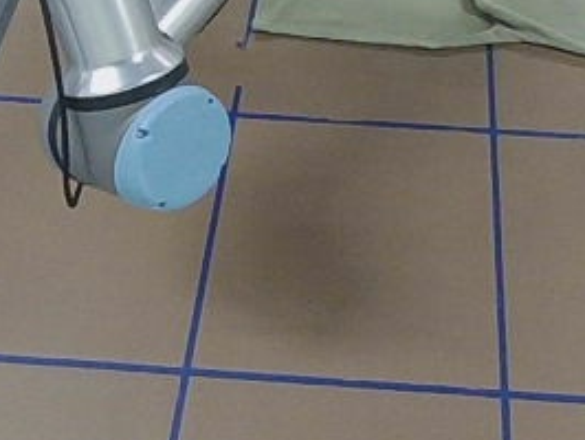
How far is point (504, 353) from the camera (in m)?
1.034
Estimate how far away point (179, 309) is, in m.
1.069
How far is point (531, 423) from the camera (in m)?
0.984
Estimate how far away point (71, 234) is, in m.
1.134
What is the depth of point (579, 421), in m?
0.986
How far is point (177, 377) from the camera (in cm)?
101.8
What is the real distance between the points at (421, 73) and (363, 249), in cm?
33.0
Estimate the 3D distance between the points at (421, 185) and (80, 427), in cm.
55.3
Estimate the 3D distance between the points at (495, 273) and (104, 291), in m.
0.526
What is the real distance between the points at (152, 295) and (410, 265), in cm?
34.8
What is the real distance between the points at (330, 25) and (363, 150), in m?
0.248
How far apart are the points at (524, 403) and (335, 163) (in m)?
0.424
